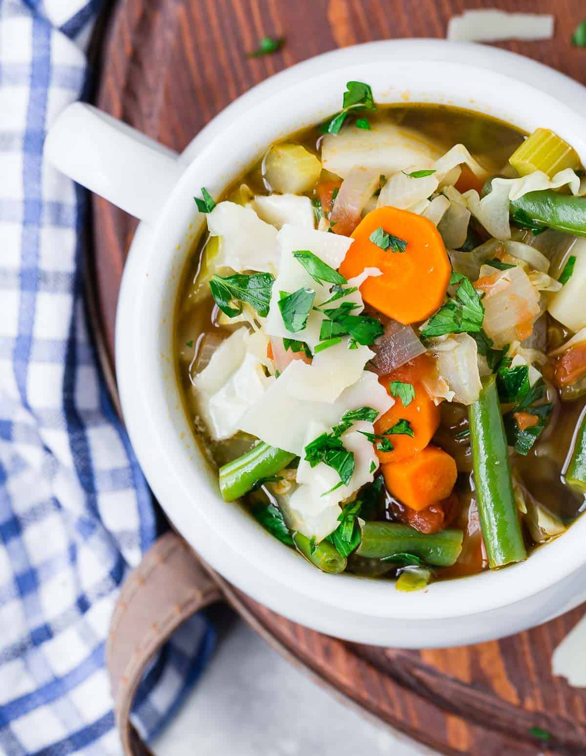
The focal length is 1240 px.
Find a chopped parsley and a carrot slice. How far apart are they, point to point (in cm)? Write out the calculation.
Chopped parsley: pixel (457, 314), depth ≈ 28.5 cm
Carrot slice: pixel (400, 269), depth ≈ 28.7 cm
Difference across the image ≈ 1.7 cm
Depth difference = 28.7 − 28.5 = 0.2 cm
Distance = √(difference across the image² + depth difference²) = √(1.7² + 0.2²) = 1.7 cm
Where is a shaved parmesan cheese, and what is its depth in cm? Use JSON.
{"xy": [298, 412], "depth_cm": 28.6}
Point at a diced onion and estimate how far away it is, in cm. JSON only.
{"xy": [353, 198], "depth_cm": 29.1}
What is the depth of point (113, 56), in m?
0.369
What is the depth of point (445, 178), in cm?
29.2
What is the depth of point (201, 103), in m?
0.364
